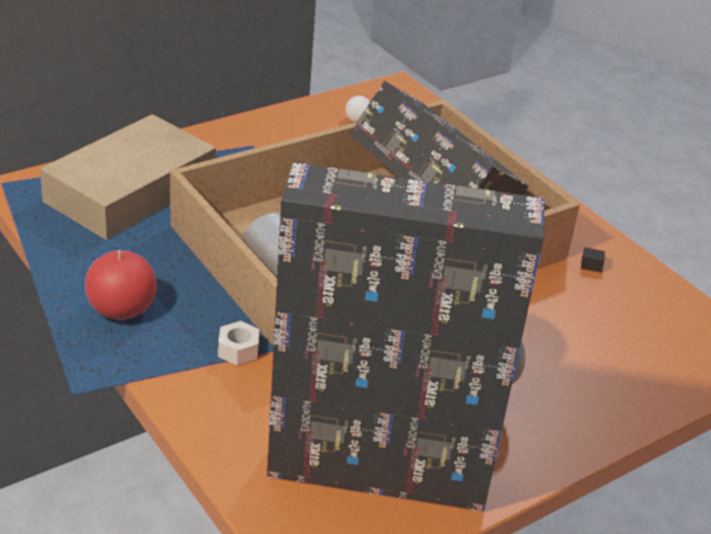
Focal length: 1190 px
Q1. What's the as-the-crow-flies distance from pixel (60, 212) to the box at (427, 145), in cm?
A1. 43 cm

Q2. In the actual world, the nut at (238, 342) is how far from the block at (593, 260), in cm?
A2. 42 cm

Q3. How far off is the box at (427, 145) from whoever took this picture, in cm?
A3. 132 cm

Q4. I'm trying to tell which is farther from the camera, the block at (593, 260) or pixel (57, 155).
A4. pixel (57, 155)

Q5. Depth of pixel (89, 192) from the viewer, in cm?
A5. 133 cm

